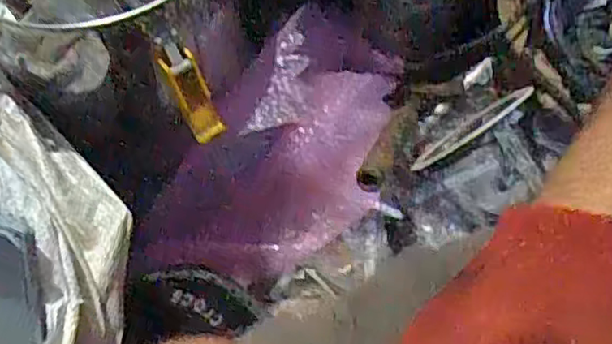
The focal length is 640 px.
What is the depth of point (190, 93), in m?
0.604
